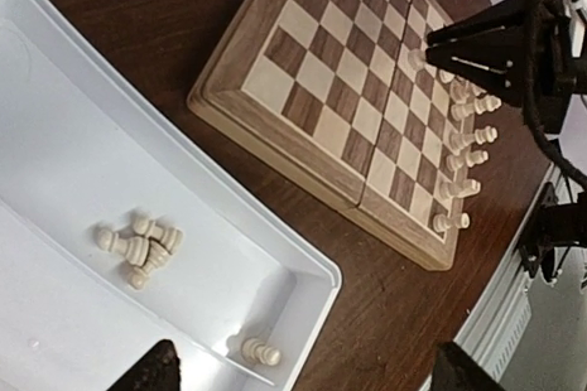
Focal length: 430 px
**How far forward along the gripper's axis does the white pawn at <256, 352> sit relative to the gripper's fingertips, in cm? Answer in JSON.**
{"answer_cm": 10.6}

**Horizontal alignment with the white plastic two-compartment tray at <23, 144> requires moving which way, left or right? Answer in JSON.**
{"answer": "left"}

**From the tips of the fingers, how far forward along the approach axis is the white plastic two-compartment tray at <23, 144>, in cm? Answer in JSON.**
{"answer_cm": 11.2}

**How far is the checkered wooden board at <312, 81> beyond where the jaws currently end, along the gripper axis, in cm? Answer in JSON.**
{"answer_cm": 23.8}

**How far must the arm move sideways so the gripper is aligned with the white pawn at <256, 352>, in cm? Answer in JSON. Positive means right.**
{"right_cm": -3.1}

